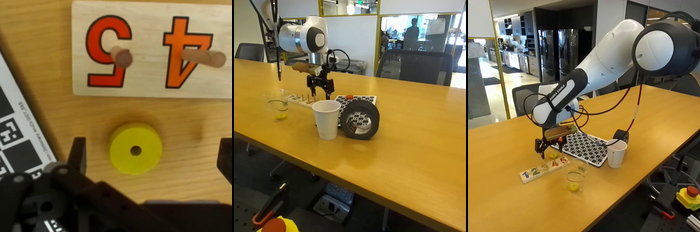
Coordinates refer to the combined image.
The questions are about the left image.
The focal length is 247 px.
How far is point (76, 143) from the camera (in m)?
0.144
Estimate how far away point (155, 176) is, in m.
0.185
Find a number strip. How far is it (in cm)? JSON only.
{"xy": [146, 73], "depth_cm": 14.8}
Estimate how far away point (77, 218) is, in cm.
9.7
